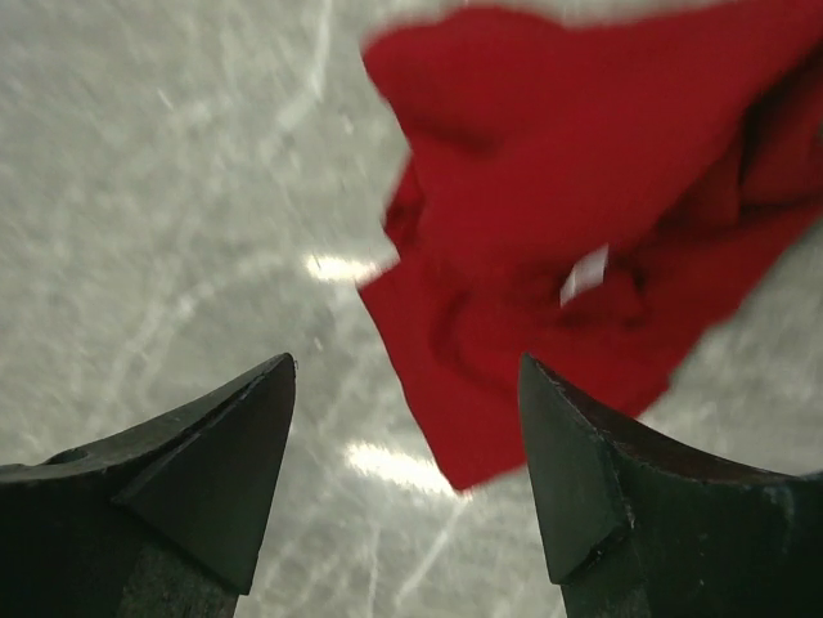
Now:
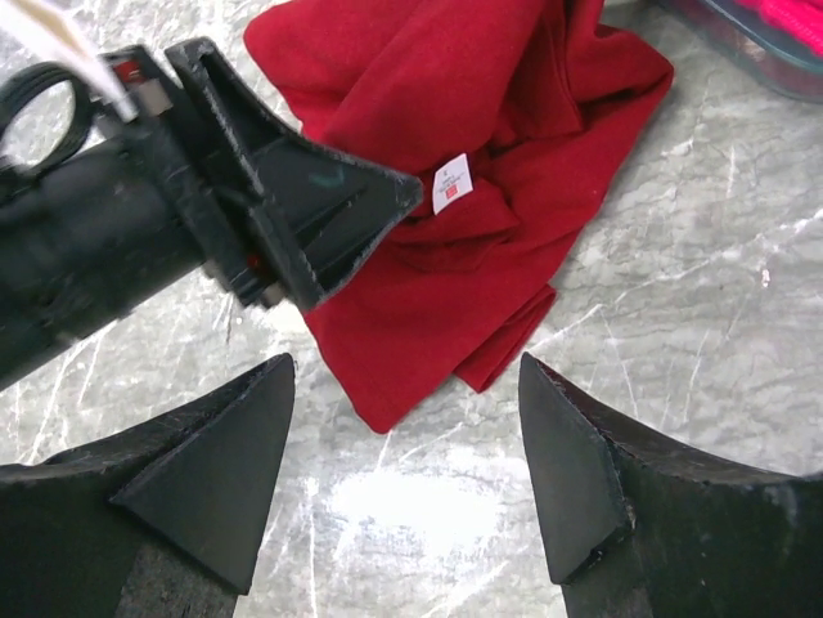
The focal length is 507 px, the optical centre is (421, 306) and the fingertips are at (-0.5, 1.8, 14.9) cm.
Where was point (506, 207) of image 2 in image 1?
[635, 296]
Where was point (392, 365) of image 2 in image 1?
[485, 431]
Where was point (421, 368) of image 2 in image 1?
[513, 436]
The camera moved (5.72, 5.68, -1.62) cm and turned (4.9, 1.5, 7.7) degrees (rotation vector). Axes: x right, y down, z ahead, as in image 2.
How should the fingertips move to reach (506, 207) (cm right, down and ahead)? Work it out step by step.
Match in image 1: (635, 296)
Lens distortion: small
With the camera's turn undone = (635, 296) rotated by (-4.9, -1.5, -7.7) degrees = (619, 312)
Disparity in x = 619 - 506 = 113 px
Pixels from centre = 619 - 421 = 198 px
Depth = (focal length · move right - pixels from centre · move ahead) / disparity = (507 · 5.72 - 198 · (-1.62)) / 113 = (2900.04 - (-320.76)) / 113 = 3220.8 / 113 = 28.5 cm
Right of the camera = (x - centre x) · depth / focal length = (506 - 421) · 28.5 / 507 = 4.8 cm
Down from the camera = (y - centre y) · depth / focal length = (207 - 306) · 28.5 / 507 = -5.6 cm
From the fingertips = (right, down, depth) - fingertips = (4.8, -5.6, 28.5) - (-0.5, 1.8, 14.9) = (5.3, -7.4, 13.6) cm
Between the fingers? no
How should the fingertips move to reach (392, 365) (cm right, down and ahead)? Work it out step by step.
Match in image 1: (485, 431)
Lens distortion: small
With the camera's turn undone = (485, 431) rotated by (-4.9, -1.5, -7.7) degrees = (492, 468)
Disparity in y = 468 - 365 = 103 px
Pixels from centre = 468 - 306 = 162 px
Depth = (focal length · move down - pixels from centre · move ahead) / disparity = (507 · 5.68 - 162 · (-1.62)) / 103 = (2879.76 - (-262.44)) / 103 = 3142.2 / 103 = 30.5 cm
Right of the camera = (x - centre x) · depth / focal length = (392 - 421) · 30.5 / 507 = -1.7 cm
Down from the camera = (y - centre y) · depth / focal length = (365 - 306) · 30.5 / 507 = 3.5 cm
From the fingertips = (right, down, depth) - fingertips = (-1.7, 3.5, 30.5) - (-0.5, 1.8, 14.9) = (-1.2, 1.7, 15.6) cm
Between the fingers? no
